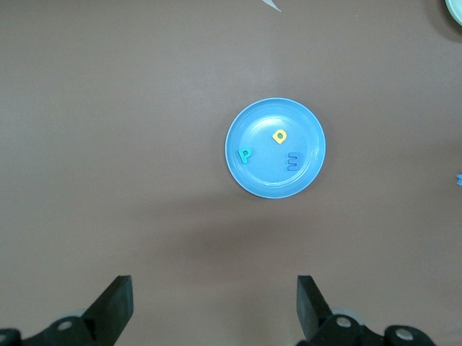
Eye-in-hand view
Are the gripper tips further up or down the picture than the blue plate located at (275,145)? down
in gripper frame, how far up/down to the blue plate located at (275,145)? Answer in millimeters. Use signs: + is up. 88
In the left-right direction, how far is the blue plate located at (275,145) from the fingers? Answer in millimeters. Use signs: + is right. 95
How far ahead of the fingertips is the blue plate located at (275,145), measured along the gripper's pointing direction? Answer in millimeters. 411
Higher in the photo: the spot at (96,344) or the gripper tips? the gripper tips
